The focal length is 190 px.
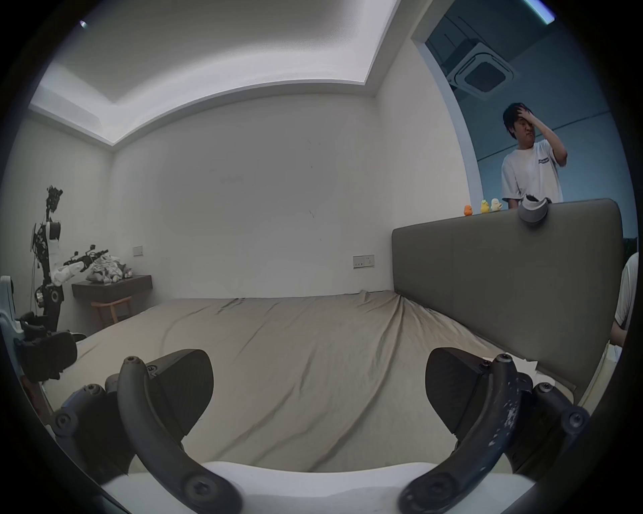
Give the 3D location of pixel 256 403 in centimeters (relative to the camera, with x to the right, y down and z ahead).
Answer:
(-17.8, 39.5, 39.7)

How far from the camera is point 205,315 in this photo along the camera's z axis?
1046 millimetres

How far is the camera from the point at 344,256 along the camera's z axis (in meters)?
1.475

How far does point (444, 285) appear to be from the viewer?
814 mm

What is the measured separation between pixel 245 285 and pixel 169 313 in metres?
0.638

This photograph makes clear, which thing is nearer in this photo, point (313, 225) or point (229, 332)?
point (229, 332)

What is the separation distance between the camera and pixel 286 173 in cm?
139.6

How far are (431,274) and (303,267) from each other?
910 millimetres

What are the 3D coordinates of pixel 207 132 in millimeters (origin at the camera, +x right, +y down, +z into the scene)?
(-1064, -1167, 1300)

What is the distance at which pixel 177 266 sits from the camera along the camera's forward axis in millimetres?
1372

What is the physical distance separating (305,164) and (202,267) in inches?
47.12

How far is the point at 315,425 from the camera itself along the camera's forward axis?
1.086ft

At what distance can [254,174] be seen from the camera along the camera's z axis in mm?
1376

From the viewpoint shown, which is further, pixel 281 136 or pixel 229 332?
pixel 281 136

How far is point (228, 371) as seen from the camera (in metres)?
0.526

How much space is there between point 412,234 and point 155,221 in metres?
2.161

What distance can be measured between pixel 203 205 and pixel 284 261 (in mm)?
849

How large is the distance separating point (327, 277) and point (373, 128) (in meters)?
1.385

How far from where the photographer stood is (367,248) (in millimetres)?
1483

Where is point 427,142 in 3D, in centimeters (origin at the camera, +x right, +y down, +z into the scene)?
(62.8, -68.3, 87.7)

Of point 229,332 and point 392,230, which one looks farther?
point 392,230
